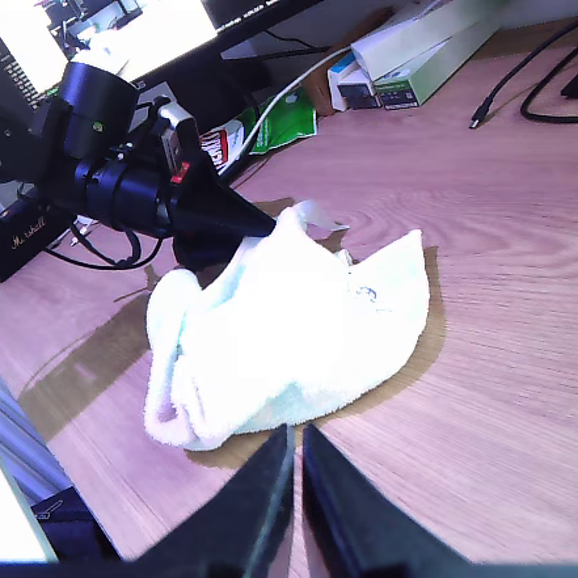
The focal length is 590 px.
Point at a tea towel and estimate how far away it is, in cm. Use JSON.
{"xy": [292, 336], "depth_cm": 33.7}
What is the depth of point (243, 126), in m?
0.803
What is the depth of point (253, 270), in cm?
37.7
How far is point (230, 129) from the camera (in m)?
0.823
